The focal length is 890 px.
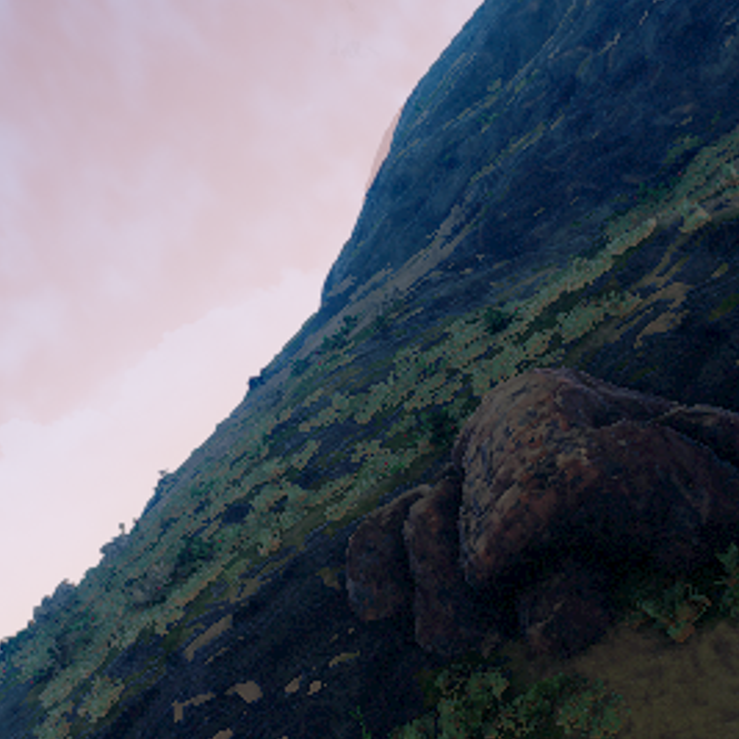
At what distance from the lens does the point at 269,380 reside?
3487 centimetres

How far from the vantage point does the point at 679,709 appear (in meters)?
7.39

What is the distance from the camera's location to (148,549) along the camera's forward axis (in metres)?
21.6

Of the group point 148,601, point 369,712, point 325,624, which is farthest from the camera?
point 148,601

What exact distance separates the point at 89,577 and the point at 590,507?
16.8 metres

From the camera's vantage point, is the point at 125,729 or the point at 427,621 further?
the point at 125,729

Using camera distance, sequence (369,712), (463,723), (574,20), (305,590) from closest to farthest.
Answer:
(463,723), (369,712), (305,590), (574,20)

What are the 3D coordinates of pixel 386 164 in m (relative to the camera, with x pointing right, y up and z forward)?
(0.92, 9.96, 47.08)

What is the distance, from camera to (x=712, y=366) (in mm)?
12365

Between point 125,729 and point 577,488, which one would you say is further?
point 125,729

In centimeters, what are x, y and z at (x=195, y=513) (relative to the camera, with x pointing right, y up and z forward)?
(-419, -359, 2120)

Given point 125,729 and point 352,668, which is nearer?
point 352,668

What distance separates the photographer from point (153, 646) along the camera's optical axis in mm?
14966

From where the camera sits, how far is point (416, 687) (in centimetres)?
1042

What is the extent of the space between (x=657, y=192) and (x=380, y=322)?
7855 millimetres

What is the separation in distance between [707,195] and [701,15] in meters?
13.1

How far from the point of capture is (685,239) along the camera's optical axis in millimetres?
15769

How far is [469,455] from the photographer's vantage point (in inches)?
461

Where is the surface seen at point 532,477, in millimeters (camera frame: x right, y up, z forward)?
(1882, -1292, 10029)

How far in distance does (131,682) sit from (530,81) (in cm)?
2838

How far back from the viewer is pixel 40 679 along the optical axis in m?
18.1

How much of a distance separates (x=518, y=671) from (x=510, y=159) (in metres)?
24.7

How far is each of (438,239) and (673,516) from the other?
23307mm
